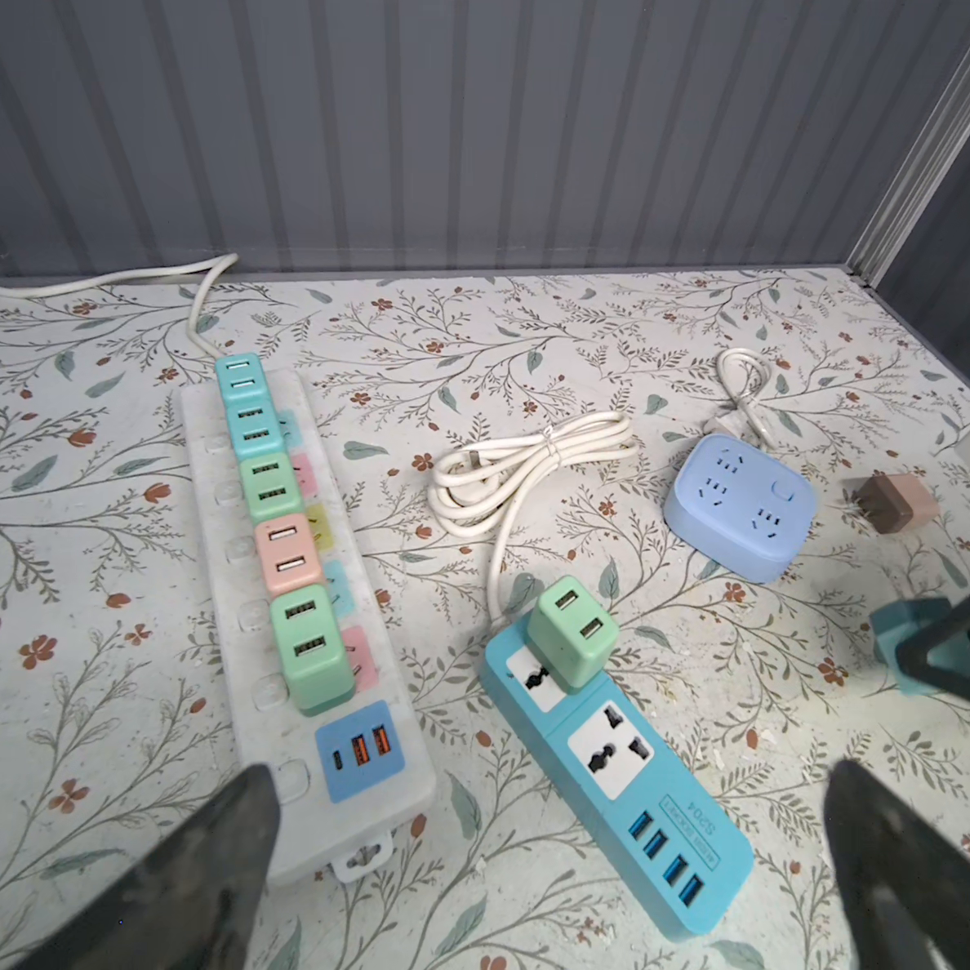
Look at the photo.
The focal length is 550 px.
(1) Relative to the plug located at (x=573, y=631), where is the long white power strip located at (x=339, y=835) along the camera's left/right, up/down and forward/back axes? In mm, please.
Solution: left: 103 millimeters; down: 76 millimeters; back: 28 millimeters
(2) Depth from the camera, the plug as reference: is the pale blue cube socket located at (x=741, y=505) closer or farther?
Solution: farther
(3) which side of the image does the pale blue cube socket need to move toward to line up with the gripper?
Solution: left
